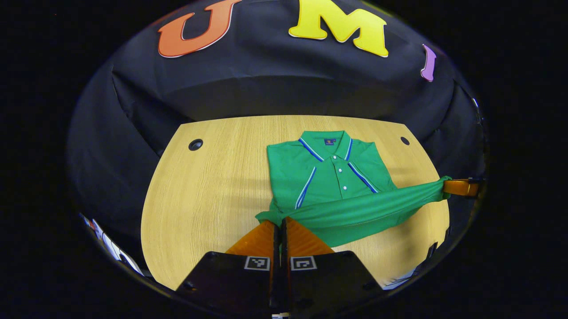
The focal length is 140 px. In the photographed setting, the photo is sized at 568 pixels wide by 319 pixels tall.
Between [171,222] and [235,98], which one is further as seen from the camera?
[235,98]

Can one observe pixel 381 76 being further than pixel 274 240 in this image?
Yes

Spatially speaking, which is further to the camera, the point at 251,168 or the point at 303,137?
the point at 303,137

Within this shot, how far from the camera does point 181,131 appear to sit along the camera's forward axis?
1.570 feet

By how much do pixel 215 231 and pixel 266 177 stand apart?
0.199m

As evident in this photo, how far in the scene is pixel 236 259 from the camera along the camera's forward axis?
64 mm

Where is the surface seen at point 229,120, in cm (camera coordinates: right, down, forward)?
(-21.2, -19.4, 51.7)

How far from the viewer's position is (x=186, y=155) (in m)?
0.397

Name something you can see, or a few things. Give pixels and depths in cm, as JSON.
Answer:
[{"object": "shirt", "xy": [330, 177], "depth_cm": 35.8}, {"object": "collar", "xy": [328, 142], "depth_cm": 43.5}, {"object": "table", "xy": [208, 177], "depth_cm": 34.9}]

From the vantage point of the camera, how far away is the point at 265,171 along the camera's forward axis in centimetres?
37.3

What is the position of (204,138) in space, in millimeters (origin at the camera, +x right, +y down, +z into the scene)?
(-281, -100, 450)

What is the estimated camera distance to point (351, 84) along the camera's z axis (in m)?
0.359

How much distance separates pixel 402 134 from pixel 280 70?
0.649 meters

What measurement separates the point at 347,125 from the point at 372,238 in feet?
1.510

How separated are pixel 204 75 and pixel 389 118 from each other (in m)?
0.748

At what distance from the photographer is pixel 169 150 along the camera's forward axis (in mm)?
408

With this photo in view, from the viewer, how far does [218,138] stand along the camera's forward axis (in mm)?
451

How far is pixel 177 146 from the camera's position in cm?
42.3
